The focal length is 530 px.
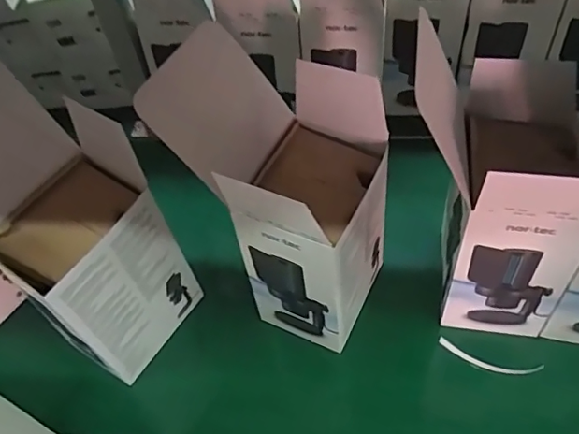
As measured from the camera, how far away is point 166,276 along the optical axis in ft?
2.091

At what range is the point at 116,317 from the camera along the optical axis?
1.906 feet

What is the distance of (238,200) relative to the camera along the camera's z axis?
1.618 feet

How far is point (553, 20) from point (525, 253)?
14.65 inches

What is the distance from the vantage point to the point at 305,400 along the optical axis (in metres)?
0.768

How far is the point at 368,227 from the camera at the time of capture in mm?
578

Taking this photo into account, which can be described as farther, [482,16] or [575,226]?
[482,16]

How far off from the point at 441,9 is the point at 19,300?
0.714 meters

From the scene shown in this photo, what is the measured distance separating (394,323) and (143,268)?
366 mm

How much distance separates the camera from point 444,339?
653mm

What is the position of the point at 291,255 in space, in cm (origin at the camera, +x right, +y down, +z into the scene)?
(0.2, 3.9, 52.8)

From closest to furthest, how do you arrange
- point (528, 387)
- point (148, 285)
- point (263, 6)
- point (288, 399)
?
1. point (148, 285)
2. point (263, 6)
3. point (288, 399)
4. point (528, 387)

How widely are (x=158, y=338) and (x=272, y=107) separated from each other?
12.84 inches

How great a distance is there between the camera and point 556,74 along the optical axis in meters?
0.531

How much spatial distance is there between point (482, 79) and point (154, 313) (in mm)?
454

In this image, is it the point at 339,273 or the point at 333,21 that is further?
the point at 333,21

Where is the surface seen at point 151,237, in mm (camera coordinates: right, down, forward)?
(-151, 22, 580)

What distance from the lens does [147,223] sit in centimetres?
56.5

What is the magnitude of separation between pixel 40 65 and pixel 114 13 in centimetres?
22.0

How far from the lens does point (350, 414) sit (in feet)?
2.467

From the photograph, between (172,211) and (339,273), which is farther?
(172,211)

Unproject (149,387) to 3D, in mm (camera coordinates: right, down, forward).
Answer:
(-203, 247, 770)

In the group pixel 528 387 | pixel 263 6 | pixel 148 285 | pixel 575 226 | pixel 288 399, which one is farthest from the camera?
pixel 528 387
